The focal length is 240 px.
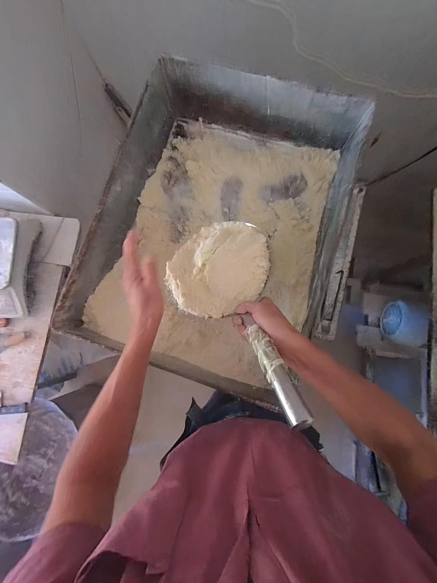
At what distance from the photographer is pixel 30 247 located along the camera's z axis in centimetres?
76.7

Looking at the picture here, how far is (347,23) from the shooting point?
98.9 cm

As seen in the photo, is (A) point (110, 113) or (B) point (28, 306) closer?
(B) point (28, 306)

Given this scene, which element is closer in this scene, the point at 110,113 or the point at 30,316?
the point at 30,316

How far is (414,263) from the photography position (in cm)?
107.3

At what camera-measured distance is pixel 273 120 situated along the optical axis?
0.642 m

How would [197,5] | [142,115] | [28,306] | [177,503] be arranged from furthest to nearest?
[197,5], [28,306], [142,115], [177,503]

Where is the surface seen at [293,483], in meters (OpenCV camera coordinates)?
(0.080, 0.205, 0.252)

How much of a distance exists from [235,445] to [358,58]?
5.020 feet

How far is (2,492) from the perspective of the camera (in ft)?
3.357

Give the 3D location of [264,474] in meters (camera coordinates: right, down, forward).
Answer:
(0.053, 0.210, 0.269)

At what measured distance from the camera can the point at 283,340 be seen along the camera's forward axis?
0.408 m

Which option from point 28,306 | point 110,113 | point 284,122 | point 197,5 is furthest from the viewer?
point 110,113

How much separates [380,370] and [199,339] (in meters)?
1.209

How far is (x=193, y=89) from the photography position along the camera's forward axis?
2.040 ft

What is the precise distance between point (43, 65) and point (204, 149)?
52.2 centimetres

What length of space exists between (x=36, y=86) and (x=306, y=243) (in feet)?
2.994

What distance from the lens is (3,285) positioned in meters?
0.701

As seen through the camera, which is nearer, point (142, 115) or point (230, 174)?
point (142, 115)

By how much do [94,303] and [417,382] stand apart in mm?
1444

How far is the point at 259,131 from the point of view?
71.9 centimetres

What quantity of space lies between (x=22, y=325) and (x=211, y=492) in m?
0.829

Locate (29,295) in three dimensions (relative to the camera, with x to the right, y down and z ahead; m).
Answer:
(-0.620, 0.014, 0.770)
